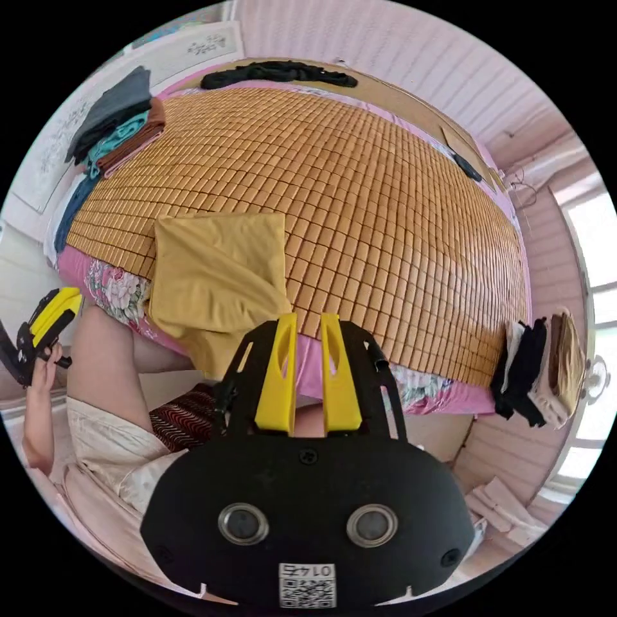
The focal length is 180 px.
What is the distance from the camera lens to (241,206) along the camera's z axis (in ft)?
0.942

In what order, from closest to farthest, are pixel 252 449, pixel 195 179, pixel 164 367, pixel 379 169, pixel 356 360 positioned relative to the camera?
pixel 252 449 → pixel 356 360 → pixel 195 179 → pixel 379 169 → pixel 164 367

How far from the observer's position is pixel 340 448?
0.046m

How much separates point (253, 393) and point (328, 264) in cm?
27.1

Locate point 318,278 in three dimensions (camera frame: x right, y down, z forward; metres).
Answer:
(0.015, -0.063, 0.302)

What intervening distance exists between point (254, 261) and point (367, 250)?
0.684ft

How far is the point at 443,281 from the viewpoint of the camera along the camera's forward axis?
13.58 inches

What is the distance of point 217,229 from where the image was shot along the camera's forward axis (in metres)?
0.277

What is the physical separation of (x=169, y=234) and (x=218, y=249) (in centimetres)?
11.8

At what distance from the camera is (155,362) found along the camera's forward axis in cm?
39.0

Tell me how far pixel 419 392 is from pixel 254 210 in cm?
48.8

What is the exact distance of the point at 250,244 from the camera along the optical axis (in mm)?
285

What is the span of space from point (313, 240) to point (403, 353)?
0.269 meters

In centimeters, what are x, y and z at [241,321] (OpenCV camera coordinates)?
(-10.8, 0.8, 27.4)

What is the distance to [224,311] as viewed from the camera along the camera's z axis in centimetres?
27.1

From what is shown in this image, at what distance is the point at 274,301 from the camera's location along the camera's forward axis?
28.3cm

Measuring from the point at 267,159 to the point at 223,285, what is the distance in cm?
30.7

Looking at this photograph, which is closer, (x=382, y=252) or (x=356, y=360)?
(x=356, y=360)

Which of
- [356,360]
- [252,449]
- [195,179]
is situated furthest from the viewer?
[195,179]

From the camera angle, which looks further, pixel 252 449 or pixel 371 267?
pixel 371 267

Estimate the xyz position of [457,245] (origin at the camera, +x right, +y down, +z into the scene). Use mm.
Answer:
(403, -190, 370)

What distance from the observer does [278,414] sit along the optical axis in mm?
61
